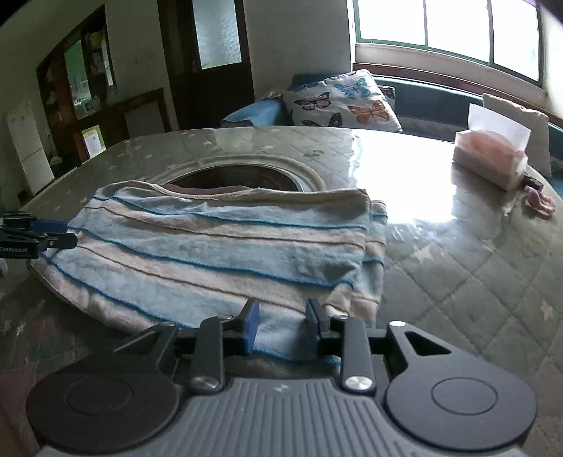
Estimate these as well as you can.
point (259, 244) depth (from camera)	8.9 in.
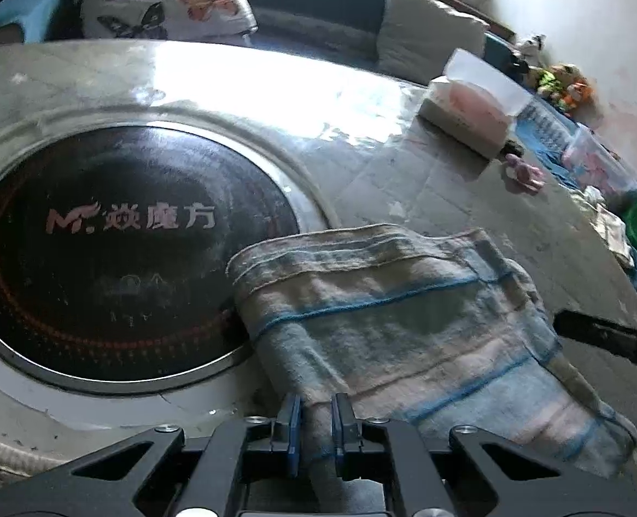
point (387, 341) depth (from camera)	7.5 in.
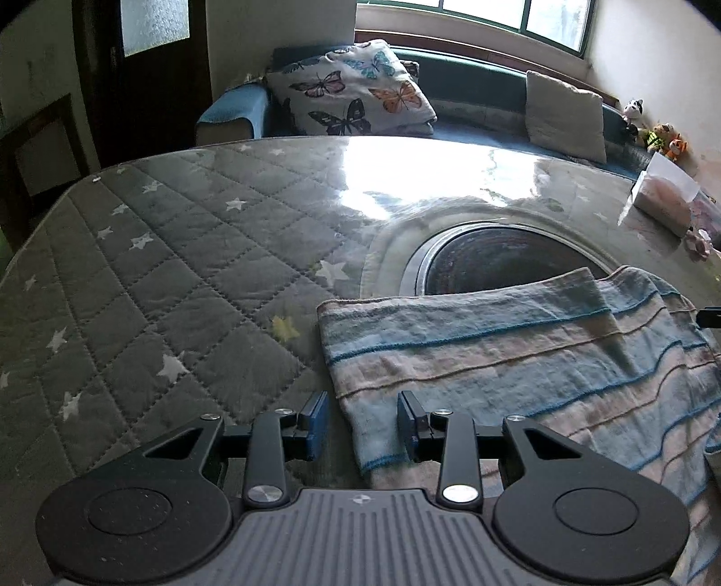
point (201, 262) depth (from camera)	9.9 in.
